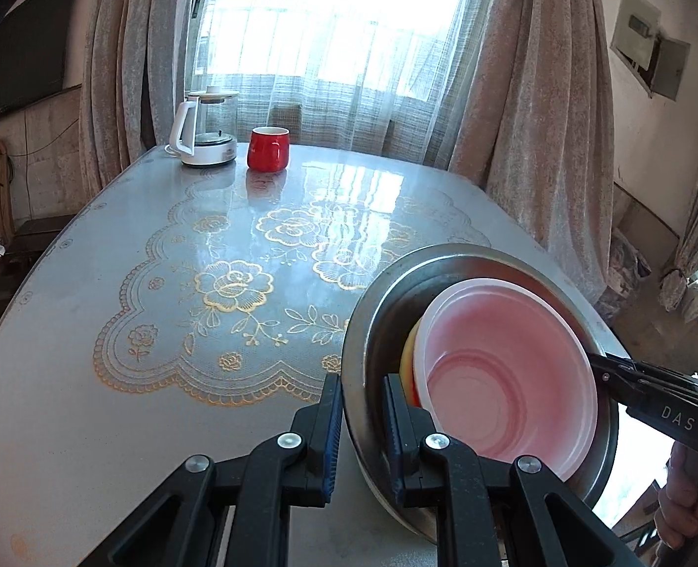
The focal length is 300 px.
The picture puts the wide steel bowl located at column 467, row 264 at a depth of 17.7 centimetres.
The z-distance from the camera to the red mug located at column 268, row 149 is 54.7 centimetres.
The pale pink plastic bowl located at column 507, row 377 lies at a distance from the spot at pixel column 576, row 372 of about 4.5 centimetres.
Seen from the camera, the table located at column 117, row 402 lies at a depth of 18.4 centimetres.
The nearer to the camera, of the pale pink plastic bowl located at column 507, row 377 and the spot at pixel column 407, row 155, is the pale pink plastic bowl located at column 507, row 377.
The distance of the table located at column 117, row 402 from the red mug located at column 268, row 149 is about 51.5 centimetres.
The real-world distance between the spot at pixel column 369, row 366 and the wide steel bowl located at column 467, row 264 is approximately 9.5 centimetres.
The spot at pixel column 447, row 371 has a depth from the camera of 16.5 centimetres.
